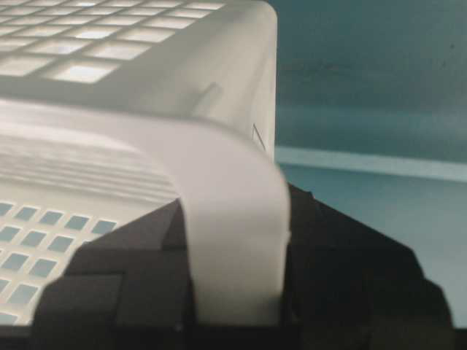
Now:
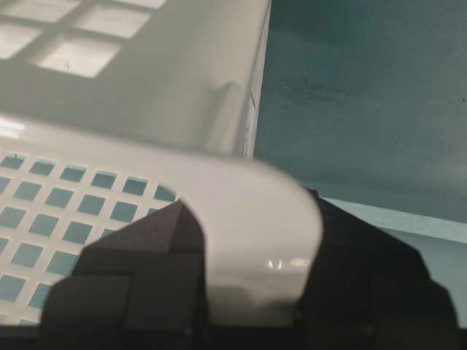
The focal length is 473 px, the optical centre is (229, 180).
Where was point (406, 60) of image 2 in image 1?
[393, 43]
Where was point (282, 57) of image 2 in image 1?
[298, 52]
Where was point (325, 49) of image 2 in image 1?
[330, 42]
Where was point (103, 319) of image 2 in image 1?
on the gripper
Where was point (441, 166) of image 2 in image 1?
[436, 125]
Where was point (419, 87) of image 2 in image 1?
[407, 63]
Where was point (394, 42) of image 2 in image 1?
[382, 31]
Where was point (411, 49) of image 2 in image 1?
[396, 35]
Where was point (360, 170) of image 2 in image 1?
[372, 136]
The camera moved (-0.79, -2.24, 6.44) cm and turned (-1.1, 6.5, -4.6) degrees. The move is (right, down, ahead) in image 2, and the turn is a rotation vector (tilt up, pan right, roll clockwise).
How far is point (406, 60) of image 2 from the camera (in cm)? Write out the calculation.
Match in image 1: (393, 43)
Lens distortion: small
With the camera's turn undone = (393, 43) rotated by (1.1, -6.5, 4.6) degrees = (346, 49)
Disparity in x = 346 - 406 = -60 px
Pixels from centre = 346 - 229 = 117 px
Depth = (focal length × move right - pixels from centre × move ahead) / disparity = (473 × (-0.79) - 117 × 6.44) / (-60) = (-373.67 - 753.48) / (-60) = -1127.15 / (-60) = 18.8 cm
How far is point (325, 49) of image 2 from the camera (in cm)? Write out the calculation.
Match in image 1: (330, 42)
Lens distortion: small
With the camera's turn undone = (330, 42) rotated by (1.1, -6.5, 4.6) degrees = (286, 41)
Disparity in x = 286 - 325 = -39 px
Pixels from centre = 286 - 229 = 57 px
Depth = (focal length × move right - pixels from centre × move ahead) / disparity = (473 × (-0.79) - 57 × 6.44) / (-39) = (-373.67 - 367.08) / (-39) = -740.75 / (-39) = 19.0 cm
